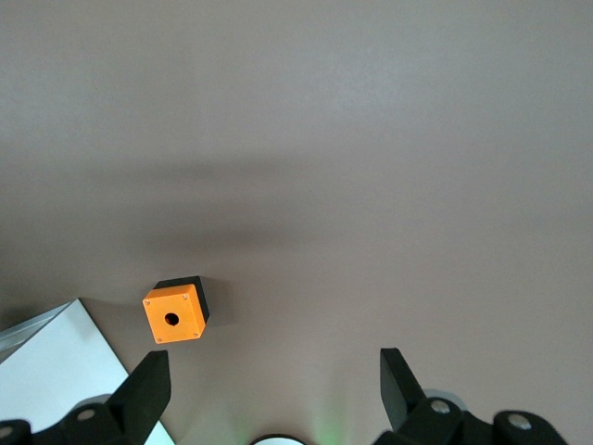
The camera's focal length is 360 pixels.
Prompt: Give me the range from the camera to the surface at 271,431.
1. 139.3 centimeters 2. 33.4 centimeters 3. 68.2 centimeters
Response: 3. 68.2 centimeters

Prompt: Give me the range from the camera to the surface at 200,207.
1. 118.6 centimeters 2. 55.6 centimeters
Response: 2. 55.6 centimeters

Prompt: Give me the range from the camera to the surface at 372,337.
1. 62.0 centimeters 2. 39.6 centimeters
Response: 1. 62.0 centimeters

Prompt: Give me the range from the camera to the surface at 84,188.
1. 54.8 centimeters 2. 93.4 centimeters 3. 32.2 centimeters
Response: 1. 54.8 centimeters

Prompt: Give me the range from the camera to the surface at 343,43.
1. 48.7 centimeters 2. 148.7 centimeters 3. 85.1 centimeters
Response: 1. 48.7 centimeters

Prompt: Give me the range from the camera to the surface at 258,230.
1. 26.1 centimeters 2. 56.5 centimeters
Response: 2. 56.5 centimeters

